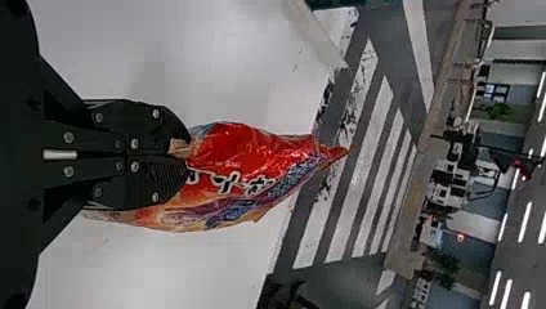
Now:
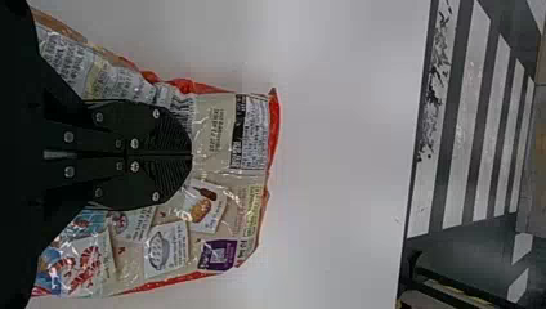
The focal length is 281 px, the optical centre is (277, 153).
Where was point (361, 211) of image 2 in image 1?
[224, 277]
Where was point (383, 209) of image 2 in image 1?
[245, 273]
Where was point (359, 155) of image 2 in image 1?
[231, 233]
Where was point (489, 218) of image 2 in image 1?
[365, 255]
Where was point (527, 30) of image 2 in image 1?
[417, 108]
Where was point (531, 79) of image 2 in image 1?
[415, 145]
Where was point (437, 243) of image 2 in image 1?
[318, 275]
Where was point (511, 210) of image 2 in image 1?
[383, 250]
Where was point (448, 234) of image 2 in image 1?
[328, 268]
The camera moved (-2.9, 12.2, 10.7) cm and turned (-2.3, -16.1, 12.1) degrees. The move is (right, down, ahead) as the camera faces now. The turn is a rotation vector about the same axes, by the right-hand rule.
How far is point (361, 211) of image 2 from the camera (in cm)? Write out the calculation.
In image 1: (224, 277)
Lens distortion: small
Without the rotation = (224, 277) rotated by (2.3, 16.1, -12.1) degrees = (329, 264)
Disparity in y = 264 − 211 = 53 px
Pixels from centre = 264 − 153 = 111 px
Depth = (focal length × move down − pixels from centre × move ahead) / disparity = (281 × 12.2 − 111 × 10.7) / 53 = (3428.2 − 1187.7) / 53 = 2240.5 / 53 = 42.3 cm
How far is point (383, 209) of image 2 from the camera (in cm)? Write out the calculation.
In image 1: (245, 273)
Lens distortion: small
Without the rotation = (245, 273) rotated by (2.3, 16.1, -12.1) degrees = (349, 258)
Disparity in y = 258 − 209 = 49 px
Pixels from centre = 258 − 153 = 105 px
Depth = (focal length × move down − pixels from centre × move ahead) / disparity = (281 × 12.2 − 105 × 10.7) / 49 = (3428.2 − 1123.5) / 49 = 2304.7 / 49 = 47.0 cm
